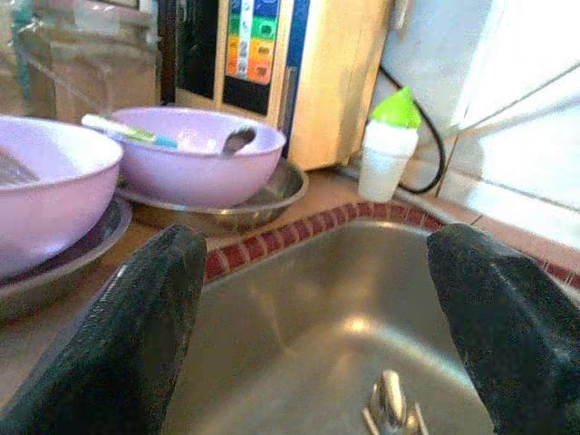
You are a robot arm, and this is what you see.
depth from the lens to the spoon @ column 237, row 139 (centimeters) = 21.7
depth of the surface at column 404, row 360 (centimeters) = 38.4
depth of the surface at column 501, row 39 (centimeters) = 37.3
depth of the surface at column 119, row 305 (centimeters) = 6.2
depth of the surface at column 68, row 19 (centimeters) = 34.0
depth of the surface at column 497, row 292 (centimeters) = 7.0
